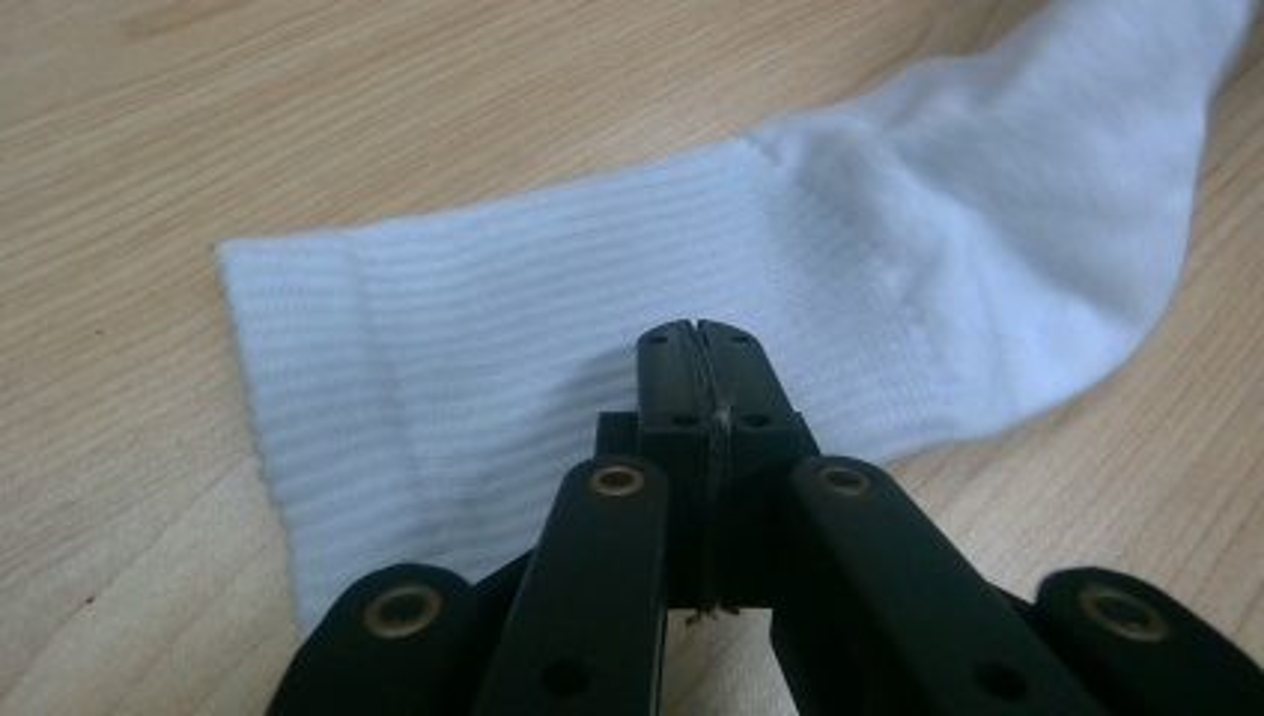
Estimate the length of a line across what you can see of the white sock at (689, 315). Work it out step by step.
Real size ≈ 19.1 cm
Edge pixels: (258, 440), (1197, 168)
Size in the image = sqrt((1197 - 258)^2 + (440 - 168)^2) = 978 px
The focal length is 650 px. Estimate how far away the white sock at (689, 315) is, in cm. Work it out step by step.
Distance = focal length * real size / size in the image = 650 * 19.1 / 978 = 12.7 cm
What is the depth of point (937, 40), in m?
0.153
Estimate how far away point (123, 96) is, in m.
0.128
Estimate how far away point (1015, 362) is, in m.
0.119
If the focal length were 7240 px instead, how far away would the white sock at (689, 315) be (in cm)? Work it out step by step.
Distance = focal length * real size / size in the image = 7240 * 19.1 / 978 = 141.4 cm
